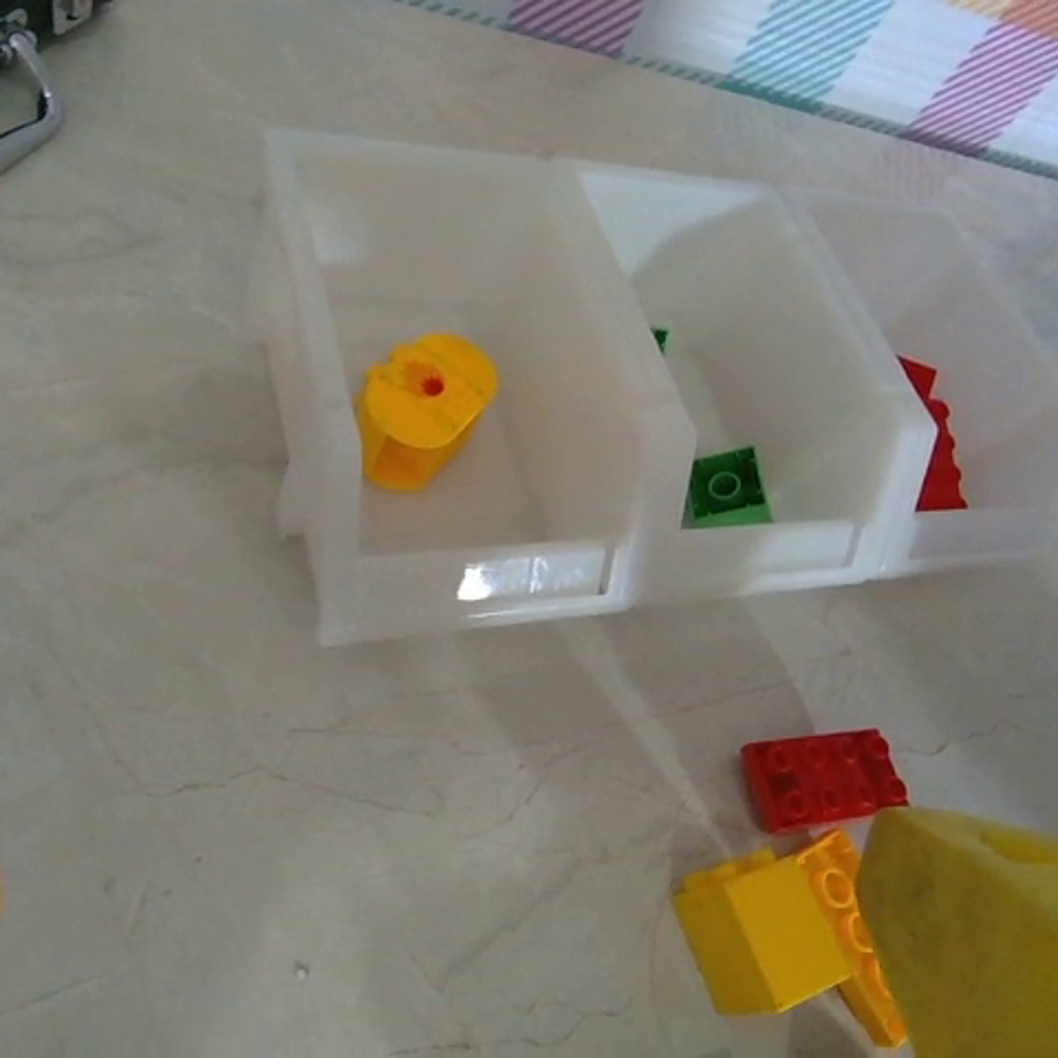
**Question:** If this image loads line by line from the bottom up, which of the yellow lego seen at column 754, row 924 or the green lego seen at column 726, row 483 appears on screen first?
**Answer:** the yellow lego

**Question:** Suppose the yellow lego seen at column 754, row 924 gets bumped rightward in the photo. Does that move it toward the centre?
**Answer:** no

